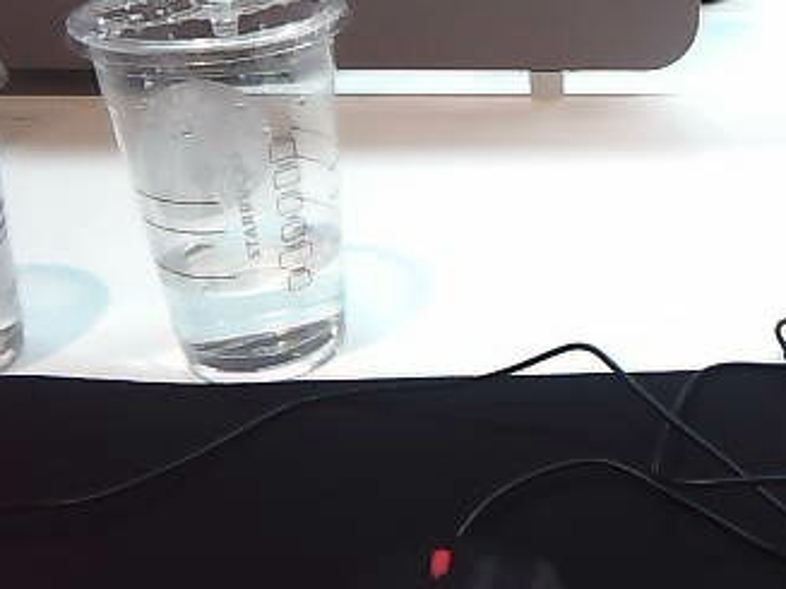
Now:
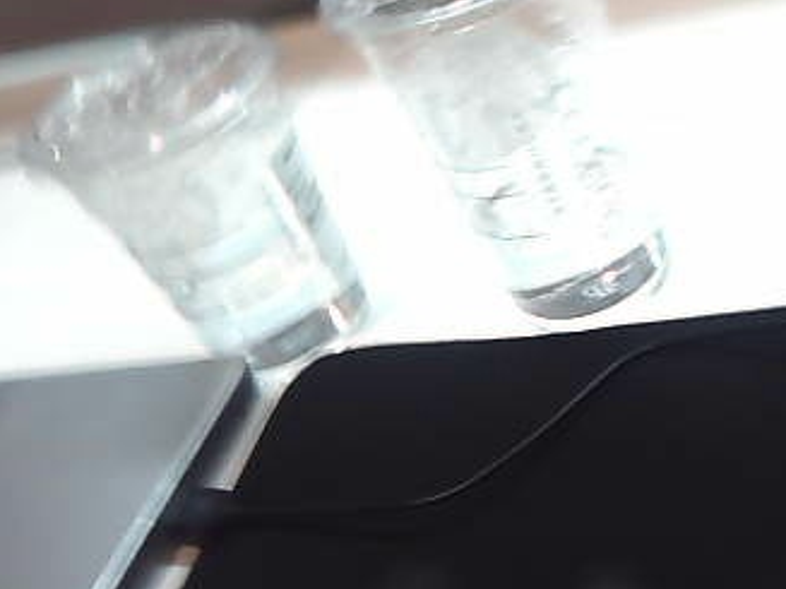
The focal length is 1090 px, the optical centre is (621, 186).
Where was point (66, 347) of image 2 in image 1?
out of view
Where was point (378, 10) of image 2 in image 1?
[122, 34]
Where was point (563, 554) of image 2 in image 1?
[193, 552]
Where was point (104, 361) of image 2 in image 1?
out of view
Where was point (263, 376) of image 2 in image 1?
out of view
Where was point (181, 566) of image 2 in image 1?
out of view
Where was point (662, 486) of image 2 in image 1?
[302, 503]
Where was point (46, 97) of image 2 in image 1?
out of view
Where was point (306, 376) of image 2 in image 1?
out of view
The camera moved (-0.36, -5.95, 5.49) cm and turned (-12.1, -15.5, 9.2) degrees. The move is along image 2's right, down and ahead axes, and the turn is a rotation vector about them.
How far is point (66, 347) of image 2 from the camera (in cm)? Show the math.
Match in image 1: out of view, so can't triangulate
Estimated depth ≈ 50.5 cm
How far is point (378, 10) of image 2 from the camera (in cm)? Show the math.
Match in image 1: (122, 34)
Lens distortion: small
Without the rotation = (122, 34) rotated by (12.1, 15.5, -9.2) degrees = (398, -131)
Parallax in y = -131 − 10 = -141 px
Pixels from centre = -131 − 186 = -317 px
Depth = (focal length × move down − pixels from centre × move ahead) / parallax = (1090 × (-5.95) − (-317) × 5.49) / (-141) = (-6485.5 − (-1740.33)) / (-141) = -4745.17 / (-141) = 33.7 cm
